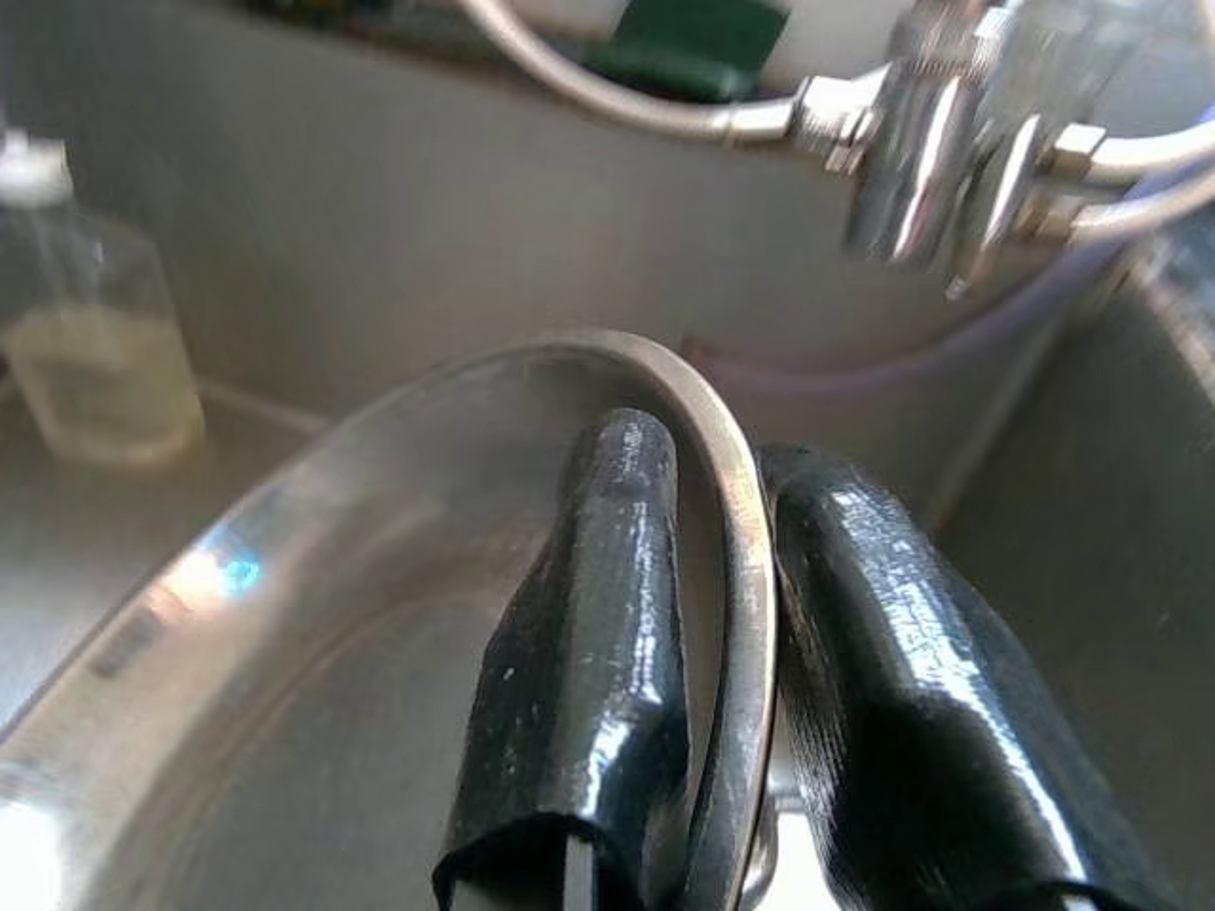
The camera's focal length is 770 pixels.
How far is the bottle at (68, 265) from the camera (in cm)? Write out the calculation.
Physical size ≈ 17.5 cm
Edges: (33, 140), (125, 465)
Size in pixels = √((125 − 33)² + (465 − 140)²) = 338 px
Distance from the camera = focal length × physical size ÷ size in pixels = 770 × 17.5 ÷ 338 = 39.9 cm
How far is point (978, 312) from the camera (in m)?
0.31
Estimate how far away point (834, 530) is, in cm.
7.2
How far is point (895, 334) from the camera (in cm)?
32.2
